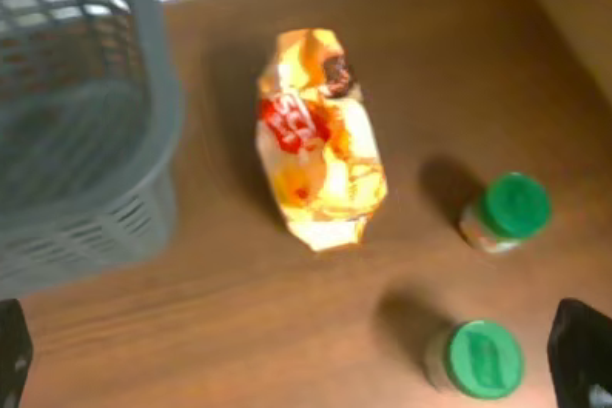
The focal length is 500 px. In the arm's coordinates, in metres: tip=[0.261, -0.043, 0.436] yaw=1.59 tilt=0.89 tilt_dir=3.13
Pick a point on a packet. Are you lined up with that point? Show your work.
Packet: pixel (318, 150)
Where the gripper would land if it went straight down: (274, 378)
Error right in the picture: about 0.031 m
Error up in the picture: about 0.177 m
Picture right, in the arm's axes = (cos(yaw), sin(yaw)) = (cos(1.59), sin(1.59)) = (-0.019, 1.000)
Picture up, in the arm's axes = (-sin(yaw), cos(yaw)) = (-1.000, -0.019)
Move = error right * picture right + error up * picture up = 0.031 * (-0.019, 1.000) + 0.177 * (-1.000, -0.019) = (-0.178, 0.028) m
Target = tip + move = (0.261, -0.043) + (-0.178, 0.028) = (0.083, -0.015) m
Length of the move = sqrt((-0.178)^2 + 0.028^2) = 0.180 m
Lined up (within 0.02 m)? 0.180 >= 0.02, so no
